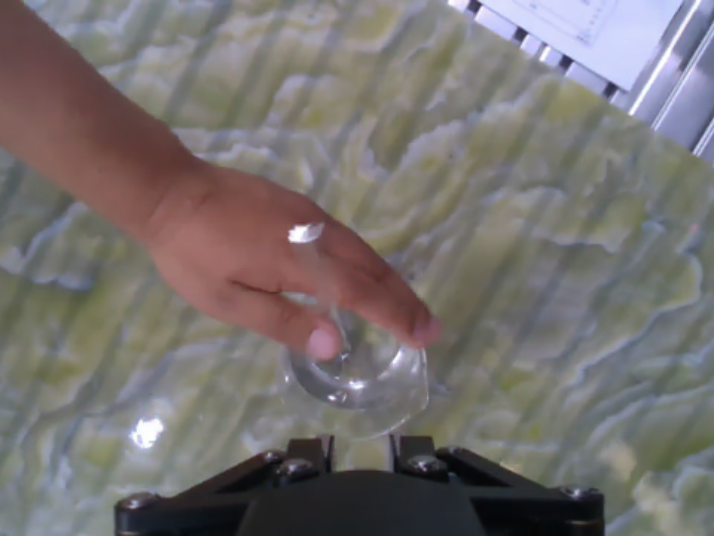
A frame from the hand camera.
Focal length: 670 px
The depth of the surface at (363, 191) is 51.7 centimeters.
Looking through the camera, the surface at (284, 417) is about 55.2 centimeters away.
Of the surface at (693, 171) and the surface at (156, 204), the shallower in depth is the surface at (156, 204).
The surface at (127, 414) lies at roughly 55.0 centimeters from the camera.
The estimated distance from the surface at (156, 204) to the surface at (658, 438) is 45.2 centimeters.
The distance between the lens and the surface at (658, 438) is 55.7 centimeters.
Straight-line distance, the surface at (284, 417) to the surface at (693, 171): 37.6 centimeters.
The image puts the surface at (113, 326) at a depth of 53.7 centimeters.
